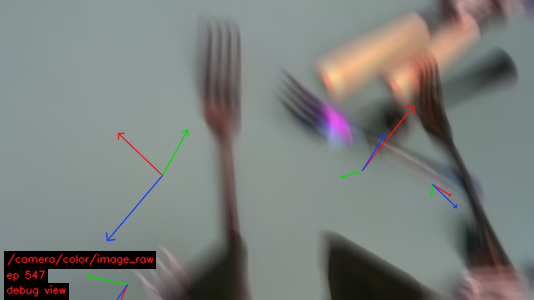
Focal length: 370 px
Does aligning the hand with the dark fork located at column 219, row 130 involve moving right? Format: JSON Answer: {"estimate": false}
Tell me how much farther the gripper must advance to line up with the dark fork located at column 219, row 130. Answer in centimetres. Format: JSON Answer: {"estimate_cm": 15.3}
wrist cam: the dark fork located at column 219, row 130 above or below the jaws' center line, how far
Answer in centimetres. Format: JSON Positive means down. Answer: {"down_cm": -0.8}
